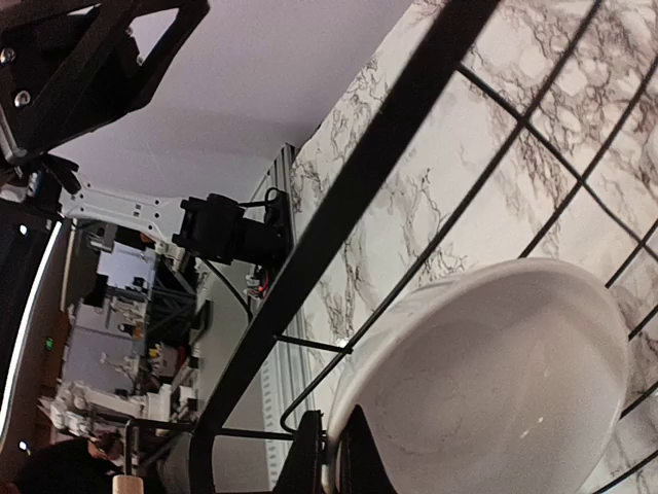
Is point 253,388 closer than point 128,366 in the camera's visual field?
Yes

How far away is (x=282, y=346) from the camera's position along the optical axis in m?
0.450

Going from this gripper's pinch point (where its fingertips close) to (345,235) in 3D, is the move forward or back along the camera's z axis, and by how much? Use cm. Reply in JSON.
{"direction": "forward", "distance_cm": 1.9}

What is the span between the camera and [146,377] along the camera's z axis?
8.683 feet

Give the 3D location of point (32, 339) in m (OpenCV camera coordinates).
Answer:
(-4.025, 1.319, 3.681)

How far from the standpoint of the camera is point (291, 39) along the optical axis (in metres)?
0.482

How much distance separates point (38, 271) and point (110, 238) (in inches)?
179.56

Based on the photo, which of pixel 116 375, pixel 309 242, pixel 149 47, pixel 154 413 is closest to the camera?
pixel 309 242

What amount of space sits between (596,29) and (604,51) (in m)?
0.023

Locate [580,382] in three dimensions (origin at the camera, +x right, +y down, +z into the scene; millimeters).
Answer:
(100, 53, 104)

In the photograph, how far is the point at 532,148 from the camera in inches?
8.21

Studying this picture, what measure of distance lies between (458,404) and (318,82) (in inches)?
21.38

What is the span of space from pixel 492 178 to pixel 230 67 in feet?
1.465

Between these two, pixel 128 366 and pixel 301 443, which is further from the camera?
pixel 128 366

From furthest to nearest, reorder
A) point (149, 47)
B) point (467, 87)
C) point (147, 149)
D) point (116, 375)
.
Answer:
1. point (116, 375)
2. point (147, 149)
3. point (149, 47)
4. point (467, 87)

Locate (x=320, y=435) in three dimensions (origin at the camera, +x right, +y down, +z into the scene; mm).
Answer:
(0, 47, 79)

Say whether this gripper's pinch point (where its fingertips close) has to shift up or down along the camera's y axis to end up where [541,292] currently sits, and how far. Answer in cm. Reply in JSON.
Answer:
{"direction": "up", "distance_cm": 3.5}

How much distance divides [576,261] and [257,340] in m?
0.176

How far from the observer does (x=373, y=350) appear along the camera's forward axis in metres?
0.083

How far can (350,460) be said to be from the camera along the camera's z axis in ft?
0.218

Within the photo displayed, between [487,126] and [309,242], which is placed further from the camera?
[487,126]

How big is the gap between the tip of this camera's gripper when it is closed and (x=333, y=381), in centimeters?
25.5

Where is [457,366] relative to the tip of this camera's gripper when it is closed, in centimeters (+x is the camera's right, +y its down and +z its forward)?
(4.7, -0.7, 2.4)

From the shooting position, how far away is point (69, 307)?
84.4 cm

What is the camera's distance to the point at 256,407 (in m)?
0.469

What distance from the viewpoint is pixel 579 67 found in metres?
0.178

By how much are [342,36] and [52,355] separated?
5908 millimetres
